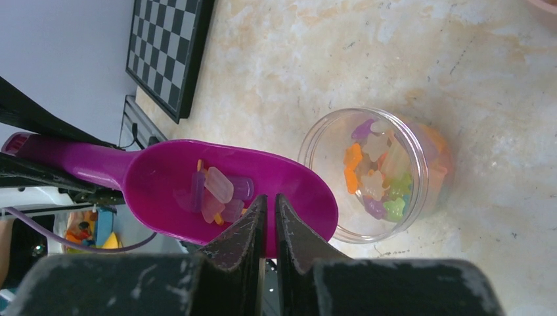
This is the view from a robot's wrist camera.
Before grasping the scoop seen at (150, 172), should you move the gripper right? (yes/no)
No.
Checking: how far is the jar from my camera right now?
15.5 cm.
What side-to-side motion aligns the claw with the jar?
Right: 7.8 cm.
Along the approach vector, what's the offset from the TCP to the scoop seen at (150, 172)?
2.2 cm.
